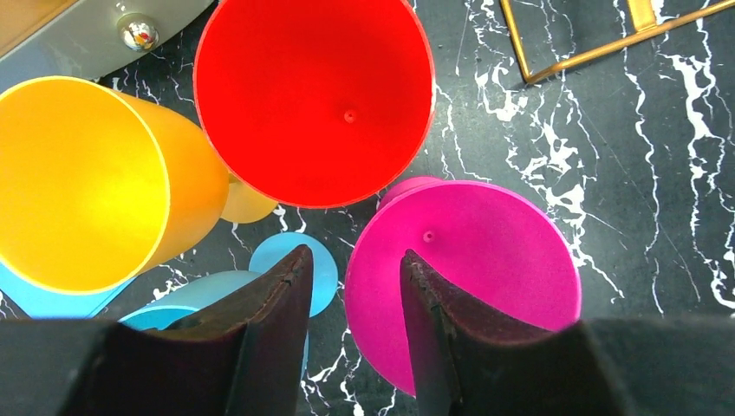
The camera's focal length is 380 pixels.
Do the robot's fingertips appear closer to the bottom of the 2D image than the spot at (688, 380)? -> No.
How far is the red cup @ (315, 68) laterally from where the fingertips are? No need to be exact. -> Left by 2 cm.
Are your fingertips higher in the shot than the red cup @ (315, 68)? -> No.
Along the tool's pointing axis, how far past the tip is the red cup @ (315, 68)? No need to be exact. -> About 9 cm.
